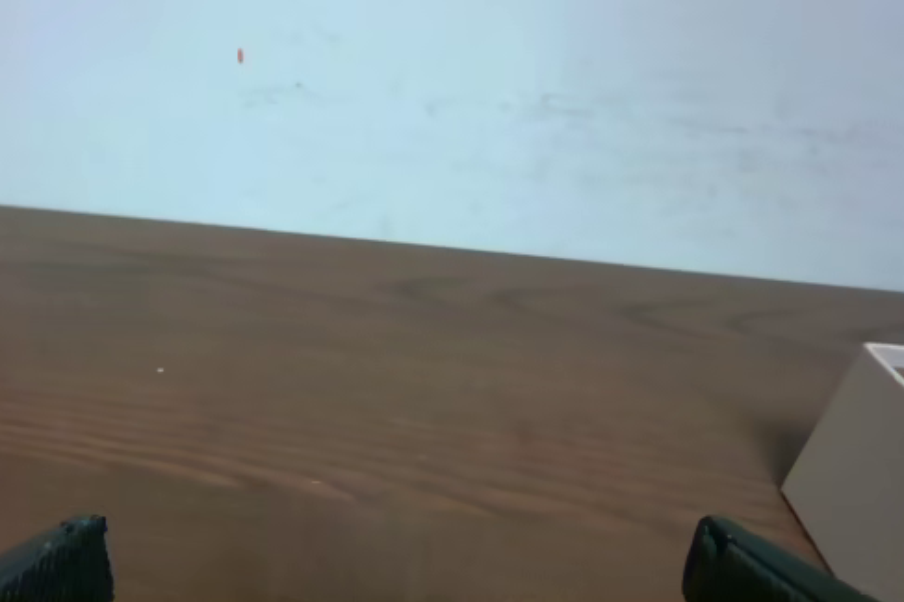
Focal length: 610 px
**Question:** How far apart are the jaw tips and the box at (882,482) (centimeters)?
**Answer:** I estimate 28.6 centimeters.

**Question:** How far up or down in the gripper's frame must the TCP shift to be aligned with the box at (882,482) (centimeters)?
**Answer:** Go 10.6 centimeters down.

